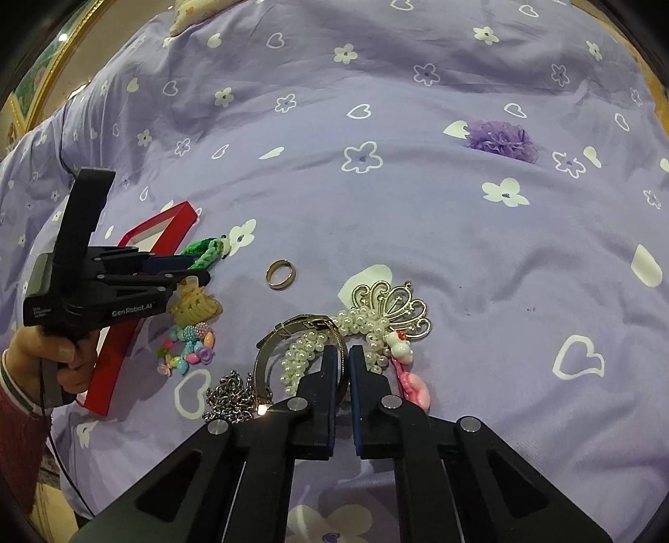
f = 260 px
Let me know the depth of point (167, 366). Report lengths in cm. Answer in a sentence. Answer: Relative to the camera, point (167, 366) sits at a depth of 16.4 cm.
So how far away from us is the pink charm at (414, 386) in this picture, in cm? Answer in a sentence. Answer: From where the picture was taken, the pink charm at (414, 386) is about 10.6 cm away.
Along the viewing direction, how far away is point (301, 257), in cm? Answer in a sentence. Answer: The distance between the lens and point (301, 257) is 19.3 cm.
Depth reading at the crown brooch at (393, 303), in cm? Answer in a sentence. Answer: The crown brooch at (393, 303) appears at a camera distance of 14.9 cm.
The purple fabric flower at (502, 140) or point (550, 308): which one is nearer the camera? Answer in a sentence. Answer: Comparing the purple fabric flower at (502, 140) and point (550, 308), the smaller distance from the camera belongs to point (550, 308).
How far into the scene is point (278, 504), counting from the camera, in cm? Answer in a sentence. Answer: By my estimate, point (278, 504) is 4.0 cm from the camera.
